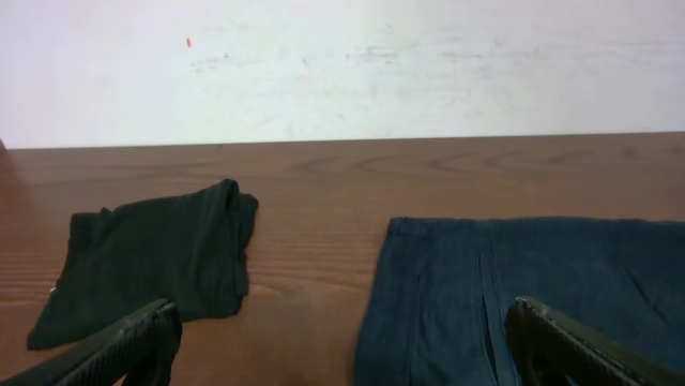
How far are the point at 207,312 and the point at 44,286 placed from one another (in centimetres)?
17.3

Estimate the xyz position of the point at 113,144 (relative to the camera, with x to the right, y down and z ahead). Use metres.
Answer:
(-0.399, -0.085, 0.592)

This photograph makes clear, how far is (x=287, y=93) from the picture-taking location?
55.8 centimetres

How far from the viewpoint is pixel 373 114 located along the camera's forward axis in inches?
22.86

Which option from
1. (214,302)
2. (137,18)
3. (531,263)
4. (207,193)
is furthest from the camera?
(137,18)

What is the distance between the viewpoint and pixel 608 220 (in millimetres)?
397

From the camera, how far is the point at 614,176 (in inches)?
19.58

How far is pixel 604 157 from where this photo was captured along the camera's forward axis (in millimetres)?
551

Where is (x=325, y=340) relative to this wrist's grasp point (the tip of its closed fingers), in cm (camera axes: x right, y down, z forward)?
(-1.5, 8.3, 18.1)

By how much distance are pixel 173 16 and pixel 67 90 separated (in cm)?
22.0

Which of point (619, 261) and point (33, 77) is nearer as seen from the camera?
point (619, 261)

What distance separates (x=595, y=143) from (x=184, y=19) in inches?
27.39

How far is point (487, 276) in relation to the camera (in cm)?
32.6

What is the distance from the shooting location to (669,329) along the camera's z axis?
27.7cm

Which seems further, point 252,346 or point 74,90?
point 74,90

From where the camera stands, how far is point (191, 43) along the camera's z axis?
1.695ft

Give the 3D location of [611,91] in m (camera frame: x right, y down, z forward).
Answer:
(0.445, -0.170, 0.576)

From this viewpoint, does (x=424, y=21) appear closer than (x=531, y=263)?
No

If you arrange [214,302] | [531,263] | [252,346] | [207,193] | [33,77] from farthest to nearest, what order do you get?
[33,77] → [207,193] → [531,263] → [214,302] → [252,346]

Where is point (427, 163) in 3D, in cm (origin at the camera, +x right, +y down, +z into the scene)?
(12.6, -4.6, 53.7)

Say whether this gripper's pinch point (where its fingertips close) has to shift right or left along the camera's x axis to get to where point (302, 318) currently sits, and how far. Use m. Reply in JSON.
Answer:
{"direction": "left", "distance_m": 0.036}

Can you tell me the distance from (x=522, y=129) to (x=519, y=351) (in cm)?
59.8

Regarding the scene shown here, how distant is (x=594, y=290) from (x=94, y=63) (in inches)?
27.92

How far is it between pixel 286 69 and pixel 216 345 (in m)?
0.411

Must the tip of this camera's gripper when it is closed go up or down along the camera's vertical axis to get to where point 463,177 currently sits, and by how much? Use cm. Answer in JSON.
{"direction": "up", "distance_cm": 5.7}

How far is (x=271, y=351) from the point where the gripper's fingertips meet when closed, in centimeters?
20.2

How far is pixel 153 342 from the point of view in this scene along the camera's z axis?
8.3cm
